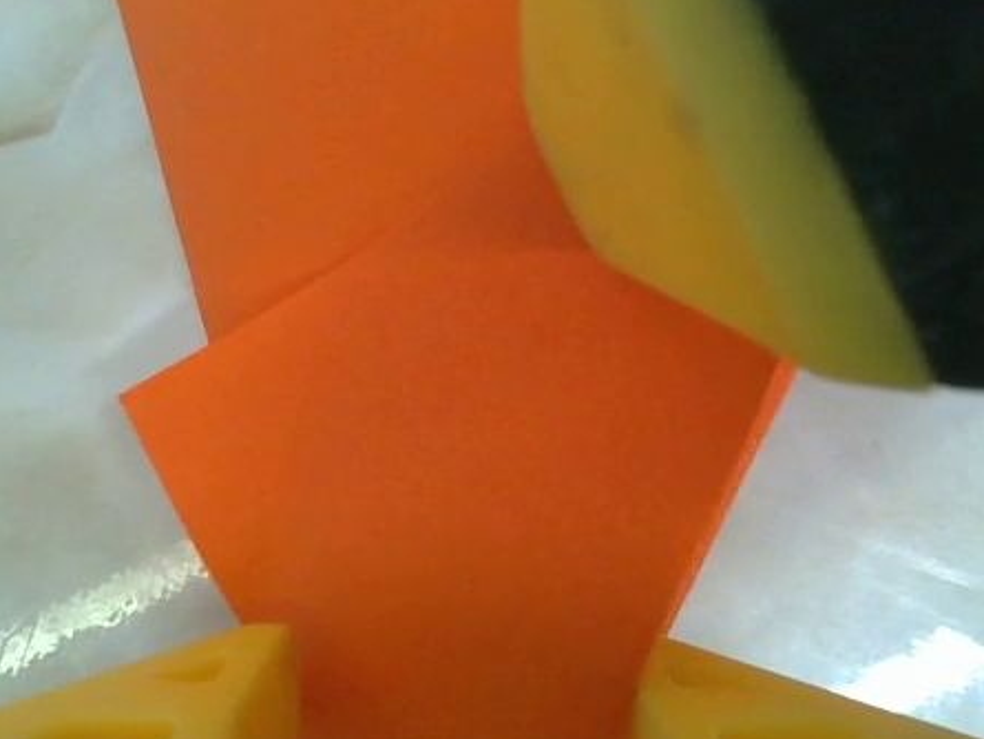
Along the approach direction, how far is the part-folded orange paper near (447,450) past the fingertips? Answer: roughly 0.008 m
